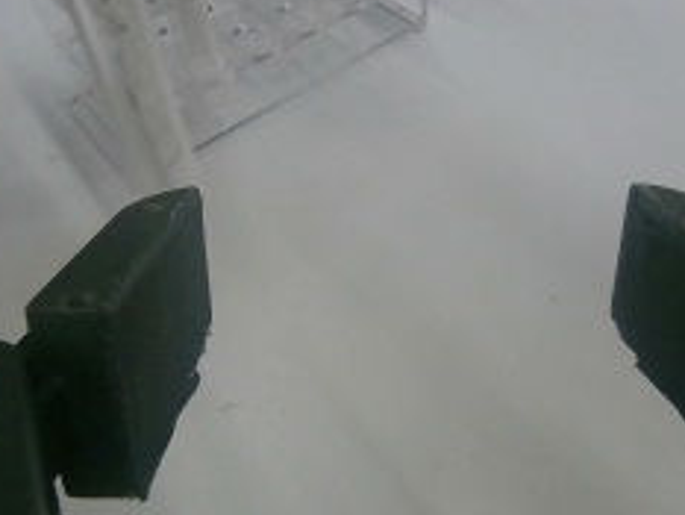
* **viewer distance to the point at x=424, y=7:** 30.4cm.
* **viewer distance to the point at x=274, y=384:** 20.6cm.
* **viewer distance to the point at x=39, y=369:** 7.2cm.
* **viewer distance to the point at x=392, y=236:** 23.8cm.
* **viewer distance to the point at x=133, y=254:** 8.0cm.
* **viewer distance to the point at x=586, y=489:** 17.8cm.
